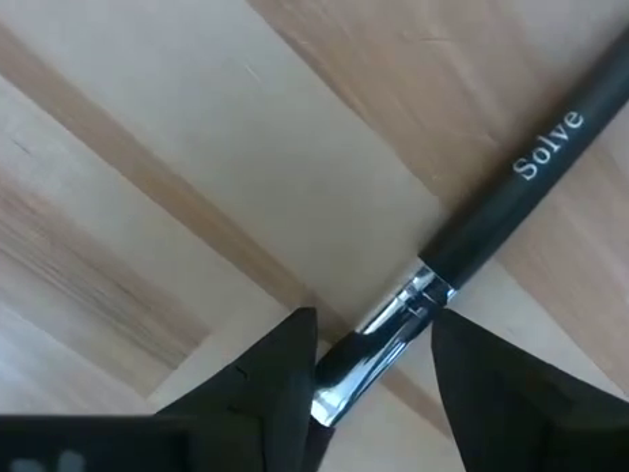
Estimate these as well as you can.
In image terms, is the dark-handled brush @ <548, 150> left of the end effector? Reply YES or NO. NO
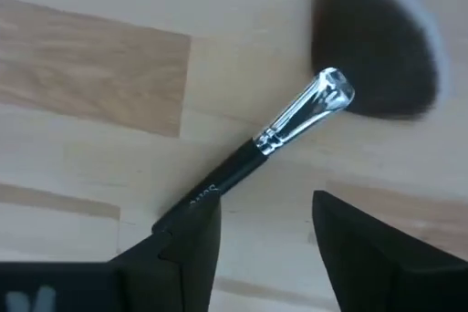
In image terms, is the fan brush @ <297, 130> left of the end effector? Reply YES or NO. NO
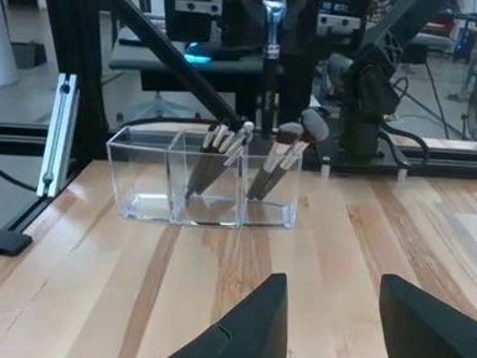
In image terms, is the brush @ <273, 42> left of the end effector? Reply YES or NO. YES
